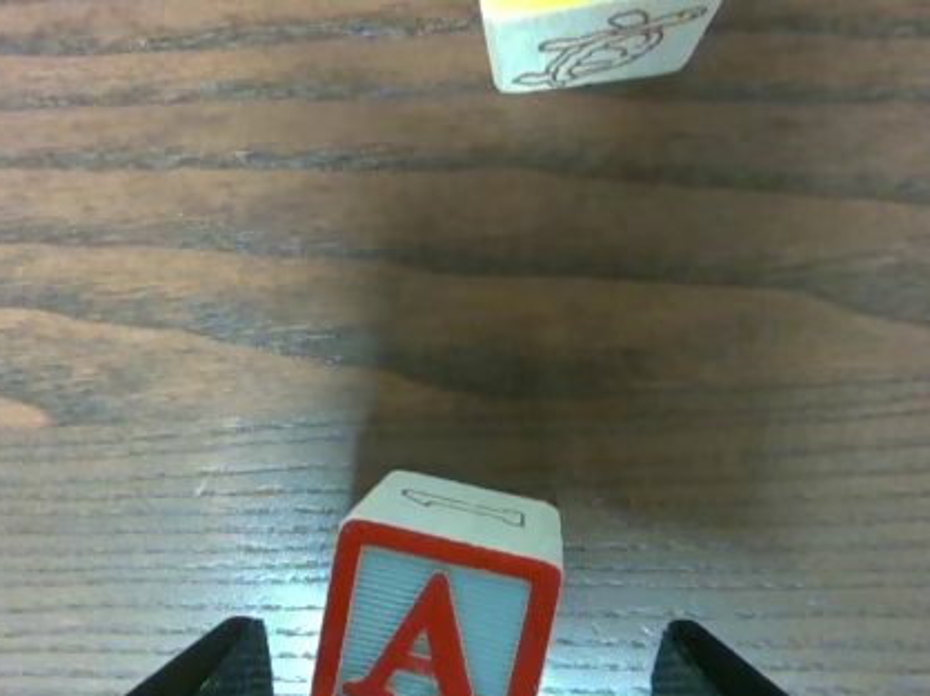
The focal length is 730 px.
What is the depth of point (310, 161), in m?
0.120
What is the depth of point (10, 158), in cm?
12.6
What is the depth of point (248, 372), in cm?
12.5
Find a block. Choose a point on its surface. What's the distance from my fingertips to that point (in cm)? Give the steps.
Where the fingertips would meet: at (448, 657), depth ≈ 9.5 cm
Block: at (446, 565), depth ≈ 8.7 cm
Forward = object depth − fingertip depth = 8.7 − 9.5 = -0.8 cm
Right of the fingertips ≈ 0.0 cm
Down from the fingertips ≈ -1.4 cm
Distance = √(forward² + right² + down²) = √((-0.8)² + 0.0² + (-1.4)²) = 1.6 cm
